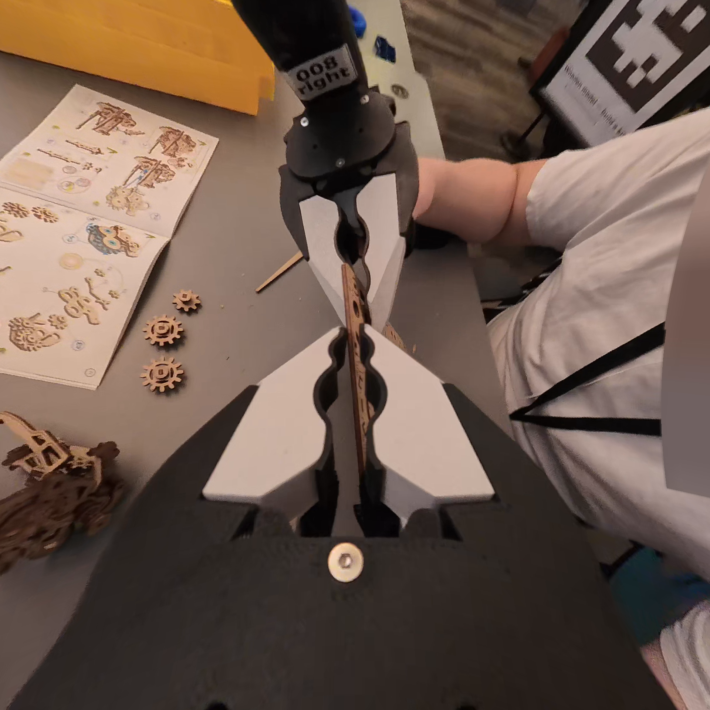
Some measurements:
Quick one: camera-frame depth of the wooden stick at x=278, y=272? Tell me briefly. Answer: Roughly 0.310m from the viewpoint.
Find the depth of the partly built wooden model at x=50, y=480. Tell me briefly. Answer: Approximately 0.156m.
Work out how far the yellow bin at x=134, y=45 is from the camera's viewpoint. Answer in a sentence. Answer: The yellow bin at x=134, y=45 sits about 0.301m away.
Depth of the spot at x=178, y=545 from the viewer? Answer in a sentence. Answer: Its depth is about 0.056m.
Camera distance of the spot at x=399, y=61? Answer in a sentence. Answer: Its depth is about 0.596m.
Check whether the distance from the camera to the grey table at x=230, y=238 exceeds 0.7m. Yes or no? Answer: no
